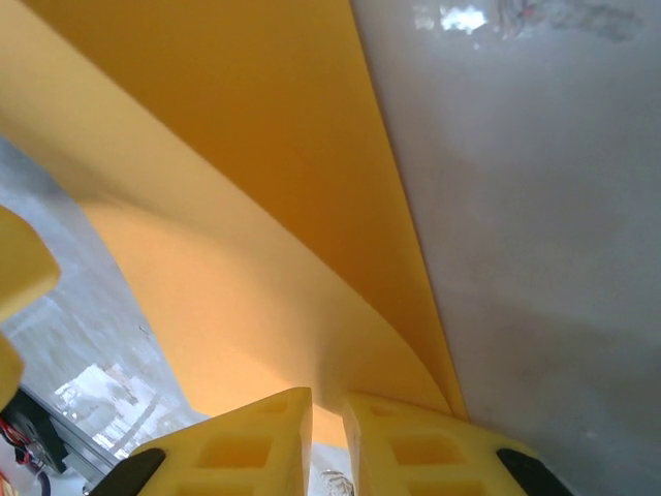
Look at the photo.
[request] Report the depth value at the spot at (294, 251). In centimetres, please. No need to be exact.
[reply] Around 8 centimetres.
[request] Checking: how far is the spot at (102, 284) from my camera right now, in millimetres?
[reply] Around 132 millimetres.
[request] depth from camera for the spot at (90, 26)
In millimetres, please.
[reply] Around 77 millimetres.
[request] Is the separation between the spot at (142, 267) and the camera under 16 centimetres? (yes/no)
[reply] Yes.
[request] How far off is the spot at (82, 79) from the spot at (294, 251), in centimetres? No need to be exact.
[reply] Around 6 centimetres.
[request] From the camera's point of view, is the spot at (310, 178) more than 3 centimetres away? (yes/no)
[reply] Yes.
